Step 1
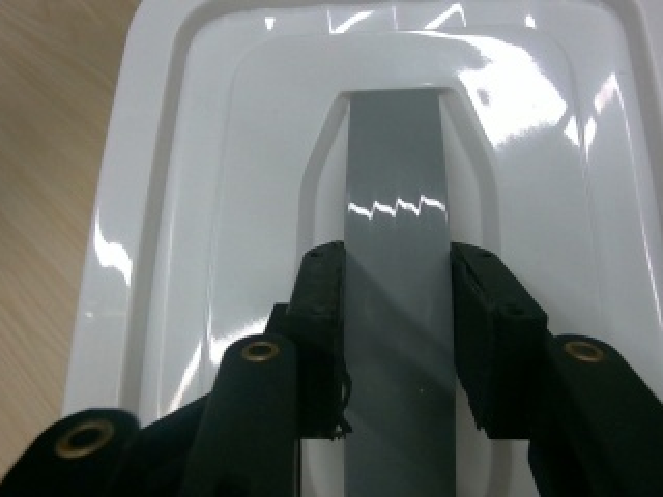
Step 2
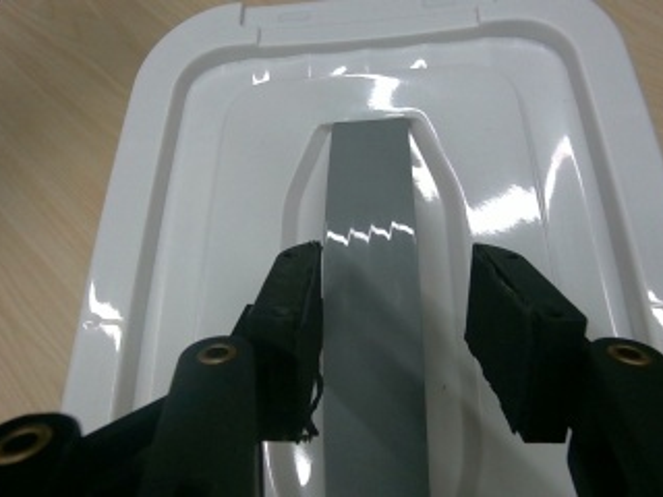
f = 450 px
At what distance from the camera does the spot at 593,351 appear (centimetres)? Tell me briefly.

The spot at 593,351 sits about 6.5 cm away.

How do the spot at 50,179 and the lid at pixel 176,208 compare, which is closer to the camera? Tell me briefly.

The lid at pixel 176,208 sits closer.

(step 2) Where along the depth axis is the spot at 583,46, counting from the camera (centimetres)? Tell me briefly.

Close to 13.9 cm.

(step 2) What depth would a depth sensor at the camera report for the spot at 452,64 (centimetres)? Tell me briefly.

It's roughly 16.0 cm from the lens.

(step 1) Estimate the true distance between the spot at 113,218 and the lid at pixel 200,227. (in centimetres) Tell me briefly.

My estimate is 3.1 cm.

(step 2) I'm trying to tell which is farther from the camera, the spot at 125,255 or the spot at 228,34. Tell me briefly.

The spot at 228,34 is the farther one.

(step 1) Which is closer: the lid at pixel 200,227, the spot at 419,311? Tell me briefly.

It looks like the spot at 419,311 is nearer.

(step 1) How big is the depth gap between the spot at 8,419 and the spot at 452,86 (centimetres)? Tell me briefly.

The spot at 8,419 is farther by 11.0 cm.

